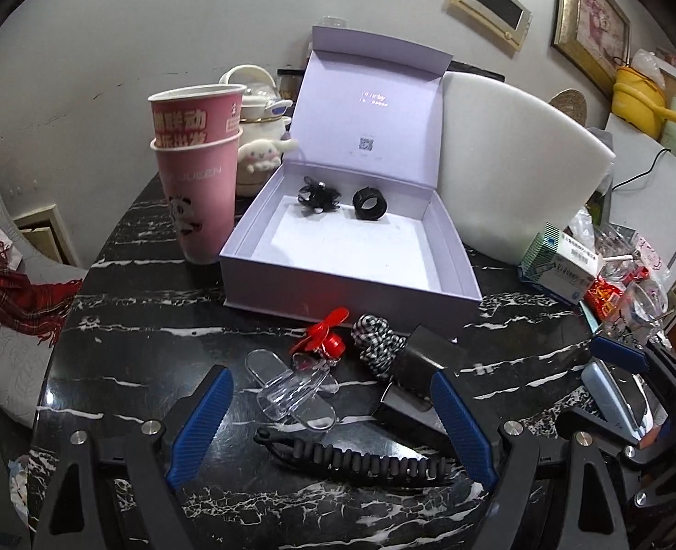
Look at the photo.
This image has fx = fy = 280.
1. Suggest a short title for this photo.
Open Lilac Box on a Marbled Table
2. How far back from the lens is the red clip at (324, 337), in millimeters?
202 millimeters
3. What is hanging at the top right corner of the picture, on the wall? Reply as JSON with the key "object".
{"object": "framed picture"}
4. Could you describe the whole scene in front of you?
A black marble-patterned table holds an open lilac box with two small black items inside, with pink paper cups to its left and a curved white object behind it on the right. Several small items lie in front of the box, including a clear plastic piece, something red, a black-and-white patterned bundle and a black coiled strip. More clutter is piled along the right side, and my gripper's blue-padded fingers reach in from the bottom.
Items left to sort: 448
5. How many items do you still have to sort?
448 items
